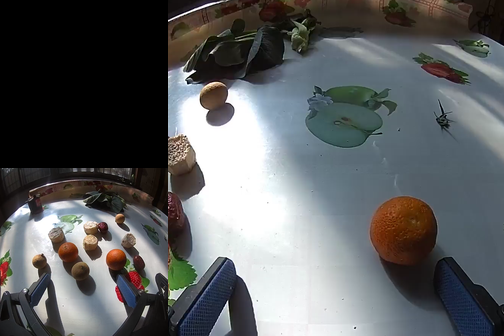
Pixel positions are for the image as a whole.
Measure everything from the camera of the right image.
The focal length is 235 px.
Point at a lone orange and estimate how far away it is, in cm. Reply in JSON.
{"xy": [404, 230], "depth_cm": 9.8}
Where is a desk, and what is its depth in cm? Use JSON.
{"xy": [330, 171], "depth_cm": 15.0}
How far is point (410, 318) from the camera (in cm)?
9.7
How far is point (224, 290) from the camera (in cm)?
9.3
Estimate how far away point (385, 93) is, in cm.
20.8
